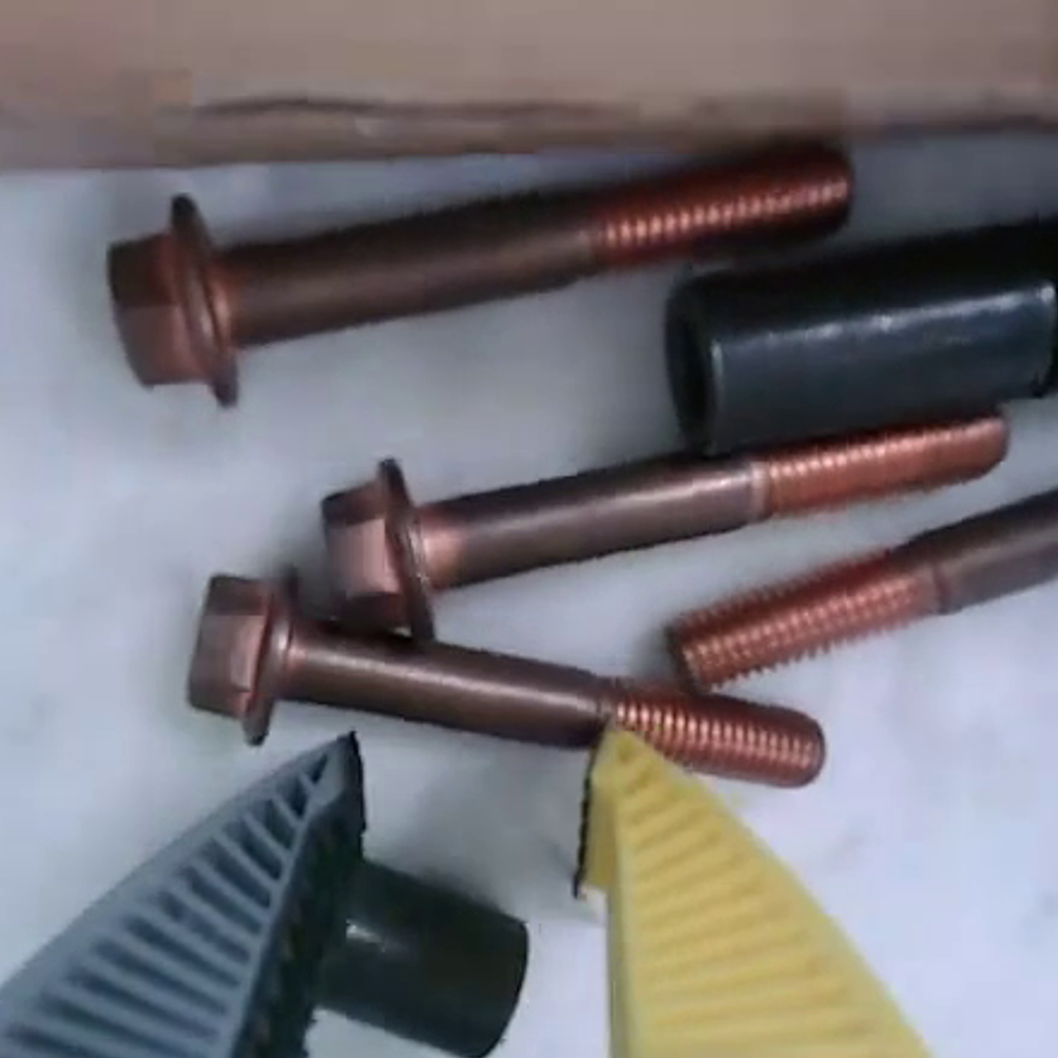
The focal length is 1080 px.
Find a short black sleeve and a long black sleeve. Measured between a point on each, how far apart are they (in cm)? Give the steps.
Short black sleeve: at (424, 965), depth ~ 13.1 cm
Long black sleeve: at (926, 349), depth ~ 11.8 cm
Gap in the image plane ~ 9.0 cm
Depth gap = 13.1 - 11.8 = 1.3 cm
Distance = sqrt(gap in the image plane**2 + depth gap**2) = sqrt(9.0**2 + 1.3**2) = 9.1 cm
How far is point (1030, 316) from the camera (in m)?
0.12
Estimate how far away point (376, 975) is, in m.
0.13
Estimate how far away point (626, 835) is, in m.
0.11
